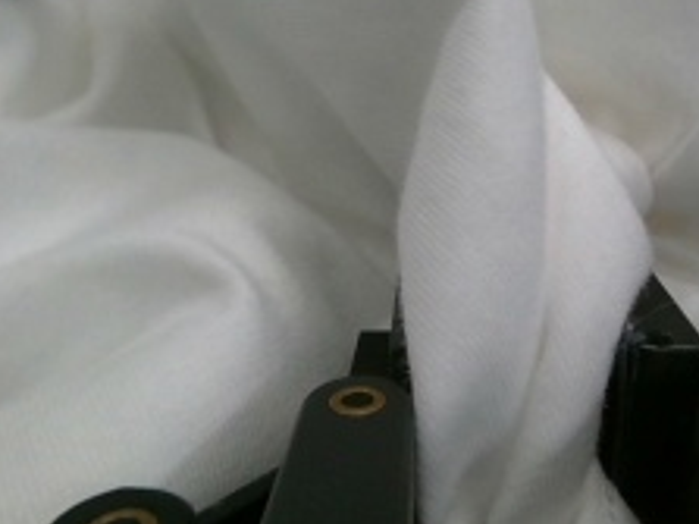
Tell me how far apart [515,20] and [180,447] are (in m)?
0.070

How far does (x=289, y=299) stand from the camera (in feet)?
0.376

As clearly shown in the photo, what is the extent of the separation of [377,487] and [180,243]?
0.065 m

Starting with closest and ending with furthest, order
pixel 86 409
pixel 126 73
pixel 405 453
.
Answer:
pixel 405 453, pixel 86 409, pixel 126 73

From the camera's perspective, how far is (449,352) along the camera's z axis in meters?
0.073

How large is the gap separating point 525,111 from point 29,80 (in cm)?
13.3

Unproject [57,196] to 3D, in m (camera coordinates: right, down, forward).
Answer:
(-0.051, -0.011, 0.129)

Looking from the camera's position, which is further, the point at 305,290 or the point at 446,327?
the point at 305,290

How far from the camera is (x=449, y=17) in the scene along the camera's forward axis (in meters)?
0.080

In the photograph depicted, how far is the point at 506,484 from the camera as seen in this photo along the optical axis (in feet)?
0.240

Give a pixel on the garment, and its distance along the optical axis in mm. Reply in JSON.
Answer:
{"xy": [506, 271], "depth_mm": 73}

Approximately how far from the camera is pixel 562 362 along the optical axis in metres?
0.073

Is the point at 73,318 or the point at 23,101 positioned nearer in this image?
the point at 73,318

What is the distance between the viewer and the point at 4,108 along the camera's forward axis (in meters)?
0.162

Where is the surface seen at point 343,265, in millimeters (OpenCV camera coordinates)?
(-1, 1, 127)

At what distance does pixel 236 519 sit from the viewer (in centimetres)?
6.8

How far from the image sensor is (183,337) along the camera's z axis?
10.5cm
